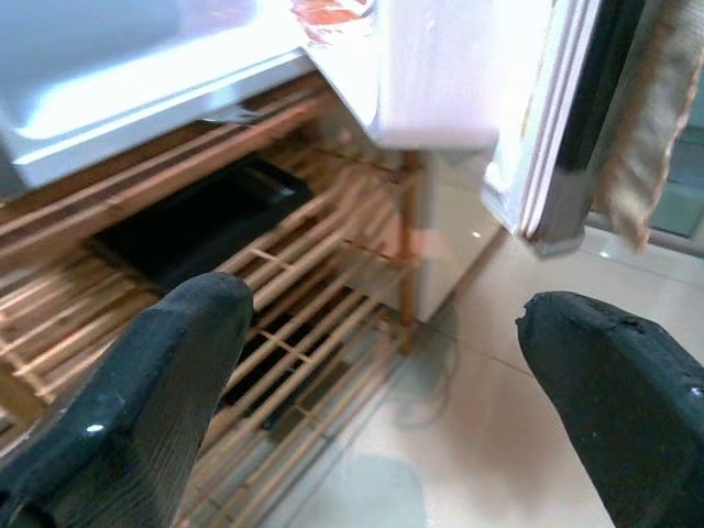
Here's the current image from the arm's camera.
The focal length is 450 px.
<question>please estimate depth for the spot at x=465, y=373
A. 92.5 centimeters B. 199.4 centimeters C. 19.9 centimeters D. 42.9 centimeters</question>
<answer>A</answer>
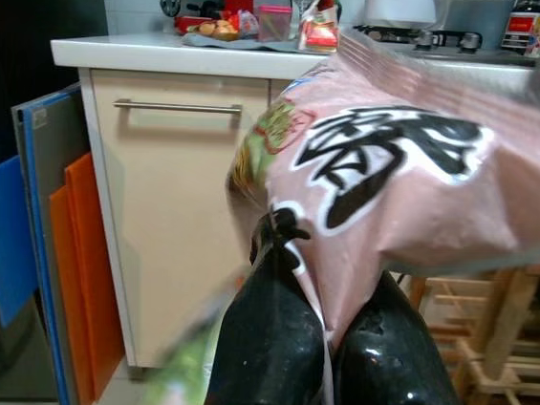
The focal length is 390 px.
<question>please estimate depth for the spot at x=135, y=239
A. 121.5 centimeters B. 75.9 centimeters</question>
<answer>B</answer>
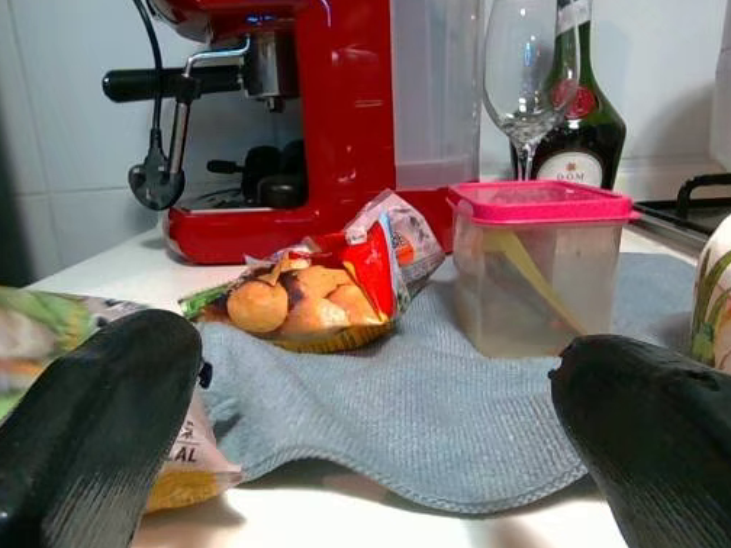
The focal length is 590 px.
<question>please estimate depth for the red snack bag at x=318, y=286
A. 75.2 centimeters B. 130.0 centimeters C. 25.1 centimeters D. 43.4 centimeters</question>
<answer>C</answer>
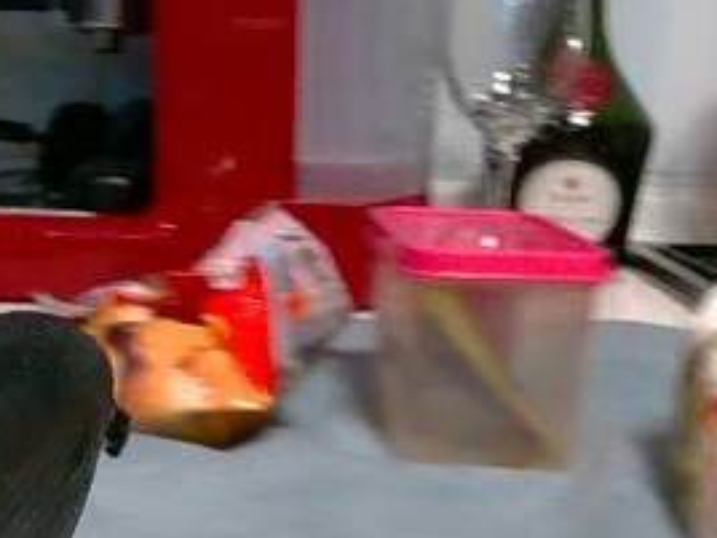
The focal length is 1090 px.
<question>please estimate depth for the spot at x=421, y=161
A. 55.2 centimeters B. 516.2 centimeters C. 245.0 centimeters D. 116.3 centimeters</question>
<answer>A</answer>
